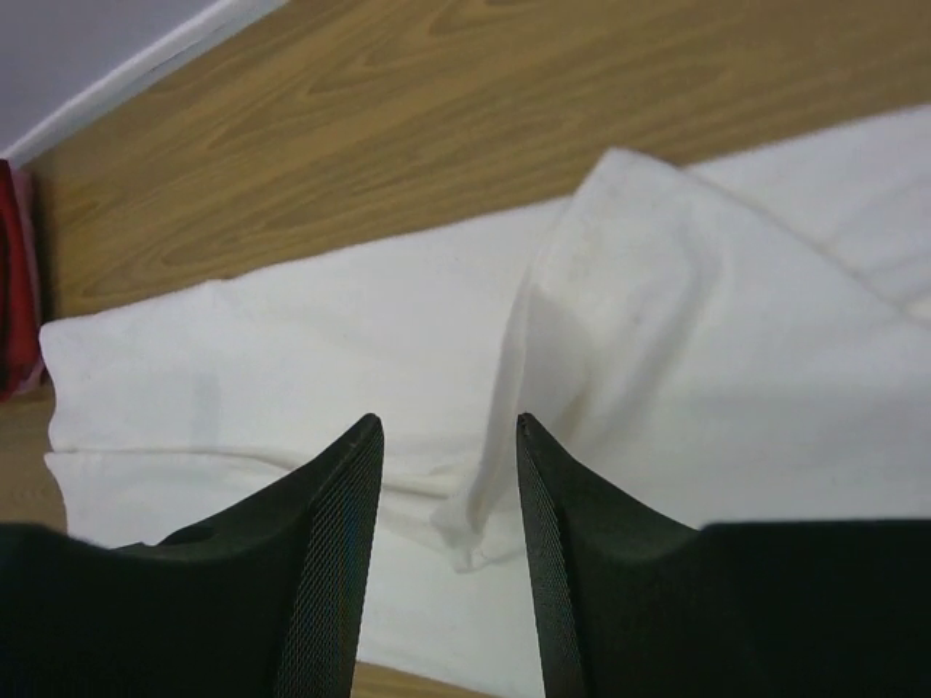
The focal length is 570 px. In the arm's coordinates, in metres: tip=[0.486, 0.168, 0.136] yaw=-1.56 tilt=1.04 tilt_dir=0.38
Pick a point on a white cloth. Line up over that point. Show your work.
White cloth: at (725, 356)
Where the gripper would land: (599, 409)
Error right in the picture ≈ 0.052 m
Error up in the picture ≈ 0.020 m
Picture right, in the arm's axes = (cos(yaw), sin(yaw)) = (cos(-1.56), sin(-1.56)) = (0.011, -1.000)
Picture up, in the arm's axes = (-sin(yaw), cos(yaw)) = (1.000, 0.011)
Move = error right × picture right + error up × picture up = 0.052 × (0.011, -1.000) + 0.020 × (1.000, 0.011) = (0.021, -0.052) m
Goal = tip + move = (0.486, 0.168) + (0.021, -0.052) = (0.507, 0.116) m
Distance to move = √(0.021² + (-0.052)²) = 0.056 m
Lined up already (within 0.02 m)? 0.056 ≥ 0.02, so no
